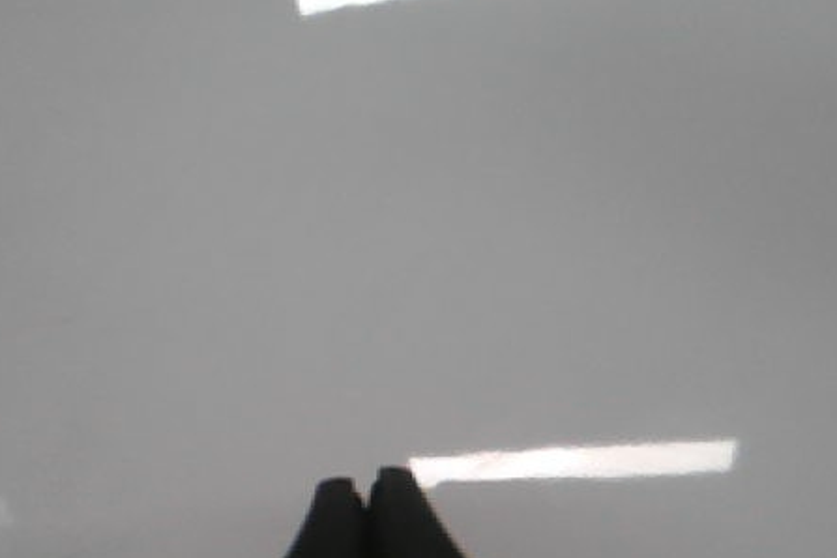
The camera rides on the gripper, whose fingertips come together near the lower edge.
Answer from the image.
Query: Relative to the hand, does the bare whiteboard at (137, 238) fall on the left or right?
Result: left
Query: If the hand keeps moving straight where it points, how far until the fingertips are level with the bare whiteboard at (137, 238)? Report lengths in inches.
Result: 7.0 inches
